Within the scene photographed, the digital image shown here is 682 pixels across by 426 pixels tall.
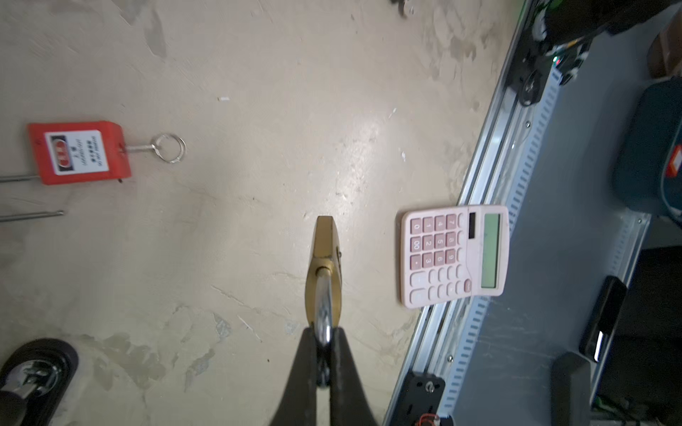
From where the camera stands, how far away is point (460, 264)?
316 millimetres

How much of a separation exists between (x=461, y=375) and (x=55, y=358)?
0.48 meters

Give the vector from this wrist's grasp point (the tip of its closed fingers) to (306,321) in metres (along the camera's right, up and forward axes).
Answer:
(-0.023, -0.070, 0.174)

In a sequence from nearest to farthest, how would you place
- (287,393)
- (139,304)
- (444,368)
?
(287,393)
(139,304)
(444,368)

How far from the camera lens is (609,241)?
49.1cm

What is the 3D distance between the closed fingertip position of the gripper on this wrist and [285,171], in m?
0.17

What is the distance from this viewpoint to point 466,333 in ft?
1.19

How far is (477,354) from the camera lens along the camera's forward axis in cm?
37.8

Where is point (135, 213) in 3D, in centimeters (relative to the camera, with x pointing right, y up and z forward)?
(-16.1, -0.7, 20.1)

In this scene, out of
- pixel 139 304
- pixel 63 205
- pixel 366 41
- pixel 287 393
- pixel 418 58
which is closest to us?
pixel 287 393

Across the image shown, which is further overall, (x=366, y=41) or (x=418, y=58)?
(x=418, y=58)

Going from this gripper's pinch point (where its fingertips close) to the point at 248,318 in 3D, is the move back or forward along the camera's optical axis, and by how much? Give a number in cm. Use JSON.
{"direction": "forward", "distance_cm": 15.1}

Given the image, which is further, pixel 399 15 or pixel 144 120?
pixel 399 15

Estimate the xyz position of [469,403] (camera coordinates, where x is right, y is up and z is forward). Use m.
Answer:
(0.230, -0.298, 0.384)

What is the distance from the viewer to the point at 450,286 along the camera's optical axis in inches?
12.35

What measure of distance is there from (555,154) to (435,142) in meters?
0.26

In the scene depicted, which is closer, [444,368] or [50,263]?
[50,263]

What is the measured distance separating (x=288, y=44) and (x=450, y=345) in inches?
16.66

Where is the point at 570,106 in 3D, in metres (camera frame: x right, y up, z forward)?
(0.411, 0.156, 0.401)

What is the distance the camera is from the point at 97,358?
0.665 ft

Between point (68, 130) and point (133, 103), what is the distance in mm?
45

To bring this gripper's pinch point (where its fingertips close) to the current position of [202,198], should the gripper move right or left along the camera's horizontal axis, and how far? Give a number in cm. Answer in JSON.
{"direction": "left", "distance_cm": 11.3}

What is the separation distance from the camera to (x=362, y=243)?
28.3 centimetres

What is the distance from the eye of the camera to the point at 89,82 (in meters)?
0.18

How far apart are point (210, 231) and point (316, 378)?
18.5cm

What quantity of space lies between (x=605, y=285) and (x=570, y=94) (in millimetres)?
388

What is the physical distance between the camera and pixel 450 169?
321 mm
